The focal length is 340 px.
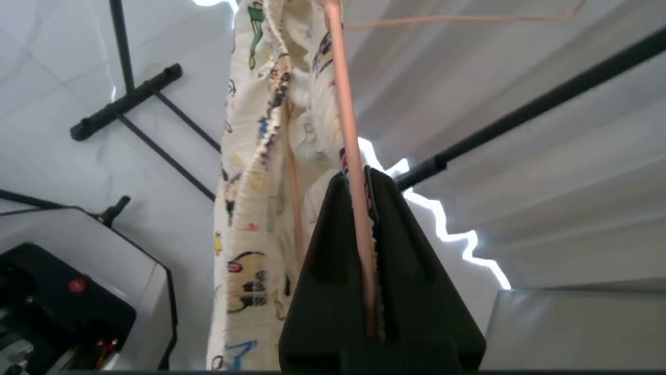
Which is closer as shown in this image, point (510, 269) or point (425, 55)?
point (425, 55)

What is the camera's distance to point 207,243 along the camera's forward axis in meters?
1.069

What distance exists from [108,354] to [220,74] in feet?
3.059

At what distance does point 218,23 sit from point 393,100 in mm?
731

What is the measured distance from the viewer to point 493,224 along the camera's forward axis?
1242 millimetres

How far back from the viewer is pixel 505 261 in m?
1.362

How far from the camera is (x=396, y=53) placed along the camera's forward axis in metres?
1.007

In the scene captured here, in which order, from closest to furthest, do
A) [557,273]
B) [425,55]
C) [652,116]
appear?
[652,116], [425,55], [557,273]

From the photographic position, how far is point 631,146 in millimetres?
790

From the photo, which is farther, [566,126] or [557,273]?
[557,273]

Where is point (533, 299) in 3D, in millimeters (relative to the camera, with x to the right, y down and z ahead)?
(847, 477, 1377)

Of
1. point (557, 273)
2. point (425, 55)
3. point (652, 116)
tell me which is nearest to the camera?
point (652, 116)

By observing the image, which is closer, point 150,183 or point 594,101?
point 594,101

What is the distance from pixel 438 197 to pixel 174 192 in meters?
0.962

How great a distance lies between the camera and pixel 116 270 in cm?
73.7

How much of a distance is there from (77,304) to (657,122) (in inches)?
51.10

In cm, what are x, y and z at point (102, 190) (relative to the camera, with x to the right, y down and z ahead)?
(-67.7, 1.5, 98.4)

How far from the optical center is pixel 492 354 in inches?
52.75

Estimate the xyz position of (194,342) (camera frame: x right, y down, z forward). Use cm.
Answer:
(-40.7, 46.9, 98.9)

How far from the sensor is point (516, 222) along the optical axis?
3.849 feet

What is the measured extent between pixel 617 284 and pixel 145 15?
1.865 metres

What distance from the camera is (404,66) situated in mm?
1014

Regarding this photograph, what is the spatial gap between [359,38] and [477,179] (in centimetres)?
61.3
